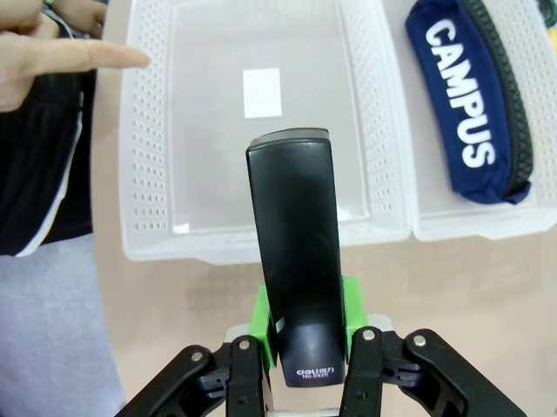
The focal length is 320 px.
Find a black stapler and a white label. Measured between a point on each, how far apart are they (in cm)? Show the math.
Black stapler: at (297, 261), depth ≈ 10.5 cm
White label: at (261, 92), depth ≈ 29.1 cm
Offset across the image ≈ 13.6 cm
Depth offset = 29.1 - 10.5 = 18.6 cm
Total distance = √(offset across the image² + depth offset²) = √(13.6² + 18.6²) = 23.0 cm
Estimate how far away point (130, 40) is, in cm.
22.0
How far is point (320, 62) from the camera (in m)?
0.290
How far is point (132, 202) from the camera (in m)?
0.228
